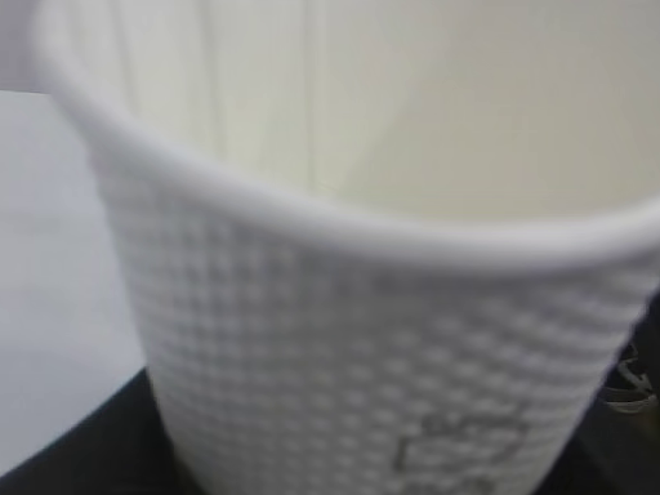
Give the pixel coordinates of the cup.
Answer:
[364, 320]

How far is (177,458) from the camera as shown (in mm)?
100

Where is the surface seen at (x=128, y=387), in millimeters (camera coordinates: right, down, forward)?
(-31, 21, 99)

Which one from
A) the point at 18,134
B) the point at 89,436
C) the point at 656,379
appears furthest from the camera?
the point at 18,134

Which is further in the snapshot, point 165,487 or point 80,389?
point 80,389

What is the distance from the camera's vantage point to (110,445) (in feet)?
0.27

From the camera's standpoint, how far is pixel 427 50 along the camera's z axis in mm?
126

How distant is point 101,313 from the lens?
365 mm

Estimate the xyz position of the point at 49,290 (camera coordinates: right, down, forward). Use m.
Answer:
(-0.162, 0.025, 0.373)

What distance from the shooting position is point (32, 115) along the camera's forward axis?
1.707 ft

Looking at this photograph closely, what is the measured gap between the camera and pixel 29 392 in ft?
1.04

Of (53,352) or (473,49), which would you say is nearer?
(473,49)

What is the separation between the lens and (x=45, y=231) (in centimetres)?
41.3

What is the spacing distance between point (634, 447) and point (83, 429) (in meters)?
0.07

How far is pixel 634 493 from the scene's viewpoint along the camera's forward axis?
7.2 centimetres

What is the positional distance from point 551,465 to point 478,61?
0.07 m

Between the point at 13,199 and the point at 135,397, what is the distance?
1.273 feet

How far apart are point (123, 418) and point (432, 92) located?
3.33 inches
